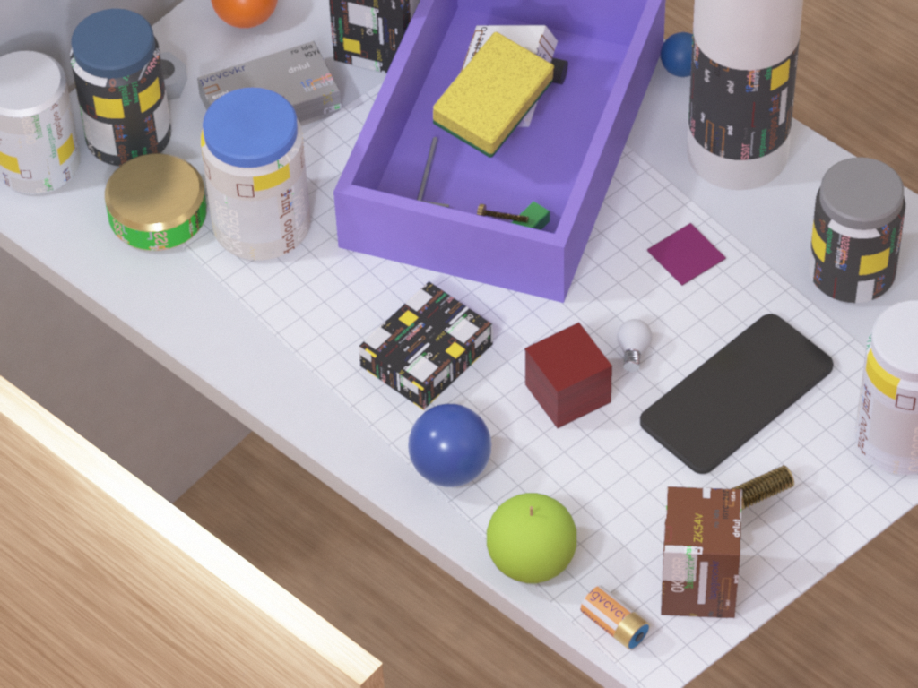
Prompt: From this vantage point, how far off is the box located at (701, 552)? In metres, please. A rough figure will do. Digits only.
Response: 2.4

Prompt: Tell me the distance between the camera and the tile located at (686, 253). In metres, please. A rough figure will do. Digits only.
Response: 2.6

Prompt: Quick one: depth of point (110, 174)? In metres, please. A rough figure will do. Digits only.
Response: 2.7

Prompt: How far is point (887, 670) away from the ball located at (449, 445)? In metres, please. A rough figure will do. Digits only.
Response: 0.9

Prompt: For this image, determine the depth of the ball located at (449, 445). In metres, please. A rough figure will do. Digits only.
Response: 2.5

